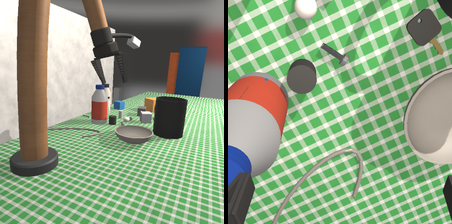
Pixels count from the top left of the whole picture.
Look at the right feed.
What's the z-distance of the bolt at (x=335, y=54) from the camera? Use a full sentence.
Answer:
Seen from the camera, the bolt at (x=335, y=54) lies at a depth of 0.253 metres.
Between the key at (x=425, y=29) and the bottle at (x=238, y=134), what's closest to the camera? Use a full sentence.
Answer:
Of the key at (x=425, y=29) and the bottle at (x=238, y=134), the one in front from the camera's view is the bottle.
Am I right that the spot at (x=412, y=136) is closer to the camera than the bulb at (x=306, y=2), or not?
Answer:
no
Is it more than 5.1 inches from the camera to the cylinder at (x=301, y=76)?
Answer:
yes
